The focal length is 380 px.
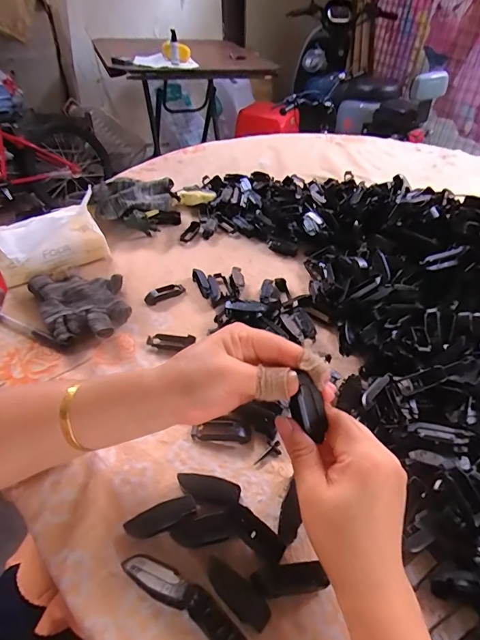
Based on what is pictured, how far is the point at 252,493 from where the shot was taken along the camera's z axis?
13.06 inches

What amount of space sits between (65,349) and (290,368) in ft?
0.917

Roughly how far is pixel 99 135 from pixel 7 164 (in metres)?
0.716

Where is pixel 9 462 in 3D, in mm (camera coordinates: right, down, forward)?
(-178, 110, 296)

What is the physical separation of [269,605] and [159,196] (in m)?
0.538

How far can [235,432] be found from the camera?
0.364 metres

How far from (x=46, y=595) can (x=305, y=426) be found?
423 millimetres

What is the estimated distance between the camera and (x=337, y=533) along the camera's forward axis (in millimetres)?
227

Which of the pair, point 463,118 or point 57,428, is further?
point 463,118

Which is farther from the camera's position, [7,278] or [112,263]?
[112,263]

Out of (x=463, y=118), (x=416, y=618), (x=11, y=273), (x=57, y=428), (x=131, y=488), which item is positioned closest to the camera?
(x=416, y=618)

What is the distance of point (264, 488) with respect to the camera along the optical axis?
33.5 centimetres

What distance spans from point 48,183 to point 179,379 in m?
1.896

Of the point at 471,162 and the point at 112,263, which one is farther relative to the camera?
the point at 471,162

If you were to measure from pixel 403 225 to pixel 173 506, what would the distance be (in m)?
0.447

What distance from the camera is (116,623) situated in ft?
0.860

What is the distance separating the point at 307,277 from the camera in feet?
1.841

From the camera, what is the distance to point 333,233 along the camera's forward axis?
0.587m

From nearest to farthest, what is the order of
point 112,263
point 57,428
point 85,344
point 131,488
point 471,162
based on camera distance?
1. point 57,428
2. point 131,488
3. point 85,344
4. point 112,263
5. point 471,162

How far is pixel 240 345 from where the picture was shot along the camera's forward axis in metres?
0.276

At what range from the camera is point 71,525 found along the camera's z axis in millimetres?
303

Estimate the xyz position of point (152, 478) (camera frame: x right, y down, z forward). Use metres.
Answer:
(-0.077, 0.139, 0.335)

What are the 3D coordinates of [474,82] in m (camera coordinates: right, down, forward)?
(1.319, -1.335, 2.152)
